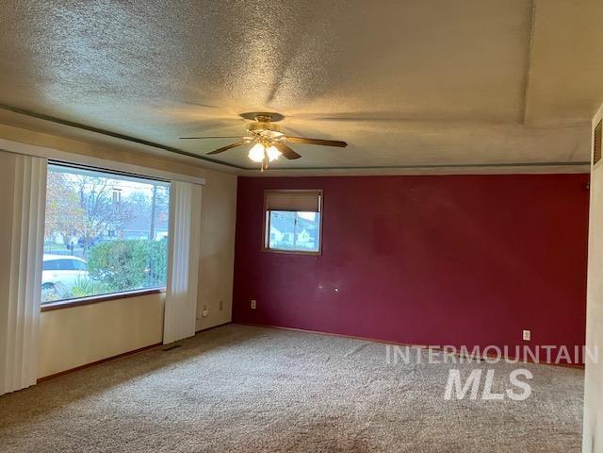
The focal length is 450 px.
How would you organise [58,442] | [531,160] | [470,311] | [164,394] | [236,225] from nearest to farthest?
1. [58,442]
2. [164,394]
3. [531,160]
4. [470,311]
5. [236,225]

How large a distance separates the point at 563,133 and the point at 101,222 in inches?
163

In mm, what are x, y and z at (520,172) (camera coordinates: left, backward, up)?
(-2444, -5043, 605)

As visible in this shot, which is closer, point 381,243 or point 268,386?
point 268,386

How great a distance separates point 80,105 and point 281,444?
2.55 m

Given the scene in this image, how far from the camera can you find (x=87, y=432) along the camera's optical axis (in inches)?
119

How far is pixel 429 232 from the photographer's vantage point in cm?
551

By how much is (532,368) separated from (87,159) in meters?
4.94

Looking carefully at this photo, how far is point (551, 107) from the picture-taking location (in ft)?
8.38

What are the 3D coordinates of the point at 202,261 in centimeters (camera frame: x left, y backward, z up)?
(130, -592, -46)

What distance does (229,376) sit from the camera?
423cm

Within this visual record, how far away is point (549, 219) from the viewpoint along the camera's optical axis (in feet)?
16.4

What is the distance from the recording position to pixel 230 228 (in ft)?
21.4

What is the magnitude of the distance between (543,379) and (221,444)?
3250 millimetres

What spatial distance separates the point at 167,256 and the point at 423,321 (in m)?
3.18

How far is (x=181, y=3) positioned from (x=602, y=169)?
7.18 ft

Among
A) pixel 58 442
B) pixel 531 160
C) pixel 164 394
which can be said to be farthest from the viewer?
pixel 531 160

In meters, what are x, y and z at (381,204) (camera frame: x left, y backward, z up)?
(-1.02, -5.77, 0.28)

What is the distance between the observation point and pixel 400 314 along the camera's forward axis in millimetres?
5652

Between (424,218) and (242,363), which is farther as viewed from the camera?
(424,218)

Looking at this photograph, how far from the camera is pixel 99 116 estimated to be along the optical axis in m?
3.22

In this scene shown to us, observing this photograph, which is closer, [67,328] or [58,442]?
[58,442]

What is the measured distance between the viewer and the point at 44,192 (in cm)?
383
